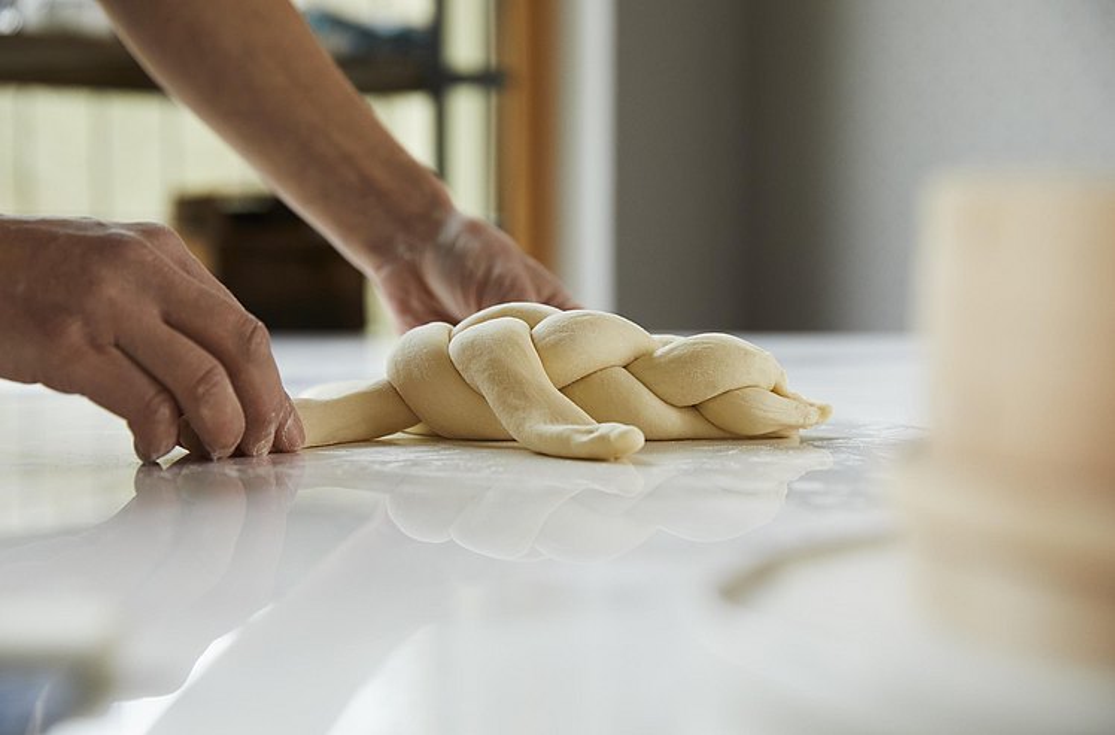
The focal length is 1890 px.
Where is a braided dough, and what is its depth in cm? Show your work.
Pixel: (568, 388)
Opposite edges: (295, 401), (823, 406)
Span in the image = √((823 − 295)² + (406 − 401)²) = 528 px
Real span ≈ 21.0 cm
Distance = focal length × real span / span in the image = 1890 × 21.0 / 528 = 75.2 cm
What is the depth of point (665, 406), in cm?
75.5
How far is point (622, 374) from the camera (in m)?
0.753
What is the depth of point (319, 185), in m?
1.025
